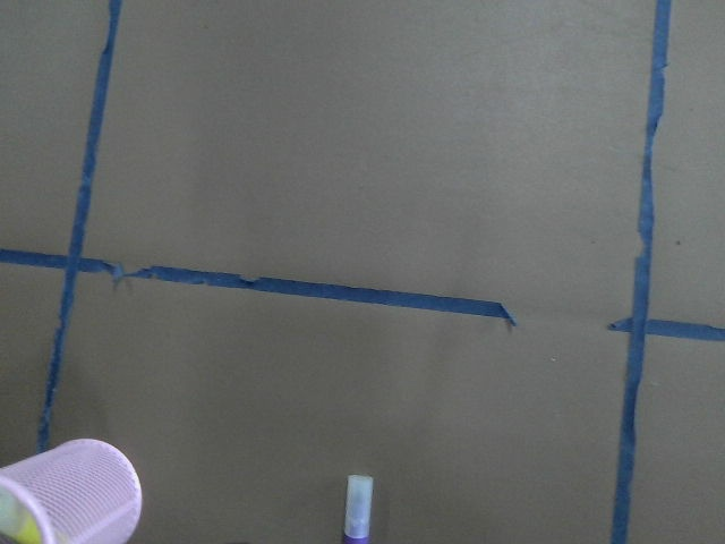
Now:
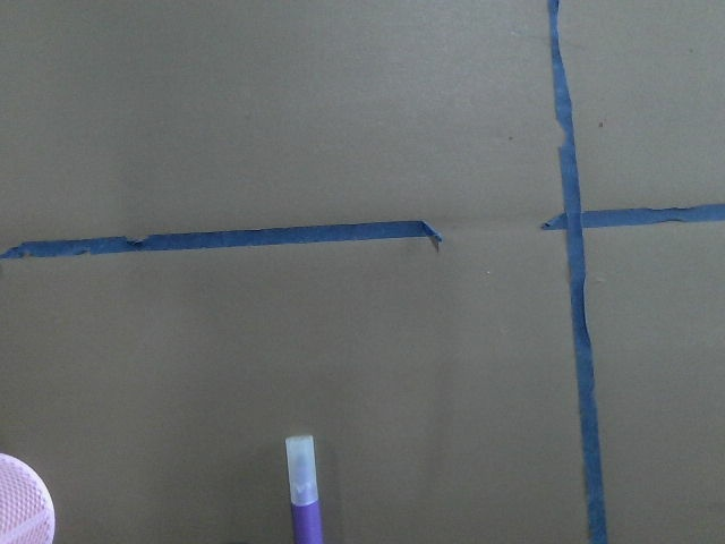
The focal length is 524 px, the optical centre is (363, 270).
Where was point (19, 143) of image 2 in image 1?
[160, 177]
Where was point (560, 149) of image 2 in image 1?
[636, 258]
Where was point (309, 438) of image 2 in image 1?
[370, 479]
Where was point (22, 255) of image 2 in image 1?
[150, 276]
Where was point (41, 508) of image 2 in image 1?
[132, 496]
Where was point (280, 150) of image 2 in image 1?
[383, 219]
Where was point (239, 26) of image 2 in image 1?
[364, 104]
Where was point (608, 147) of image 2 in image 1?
[682, 265]
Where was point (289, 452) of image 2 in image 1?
[350, 488]
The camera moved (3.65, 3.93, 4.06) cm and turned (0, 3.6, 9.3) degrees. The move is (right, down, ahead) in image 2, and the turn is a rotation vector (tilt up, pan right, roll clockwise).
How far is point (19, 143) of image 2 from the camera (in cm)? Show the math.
Same point in image 1: (160, 177)
Lens distortion: small
Corrected for the turn = (160, 177) rotated by (0, -3.6, -9.3) degrees = (108, 212)
Disparity in x = 108 − 19 = 89 px
Pixels from centre = 108 − 363 = -255 px
Depth = (focal length × move right − pixels from centre × move ahead) / disparity = (524 × 3.65 − (-255) × 4.06) / 89 = (1912.6 − (-1035.3)) / 89 = 2947.9 / 89 = 33.1 cm
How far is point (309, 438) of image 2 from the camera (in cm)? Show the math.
Same point in image 1: (370, 479)
Lens distortion: small
Corrected for the turn = (370, 479) rotated by (0, -3.6, -9.3) degrees = (371, 478)
Disparity in x = 371 − 309 = 62 px
Pixels from centre = 371 − 363 = 8 px
Depth = (focal length × move right − pixels from centre × move ahead) / disparity = (524 × 3.65 − 8 × 4.06) / 62 = (1912.6 − 32.48) / 62 = 1880.12 / 62 = 30.3 cm
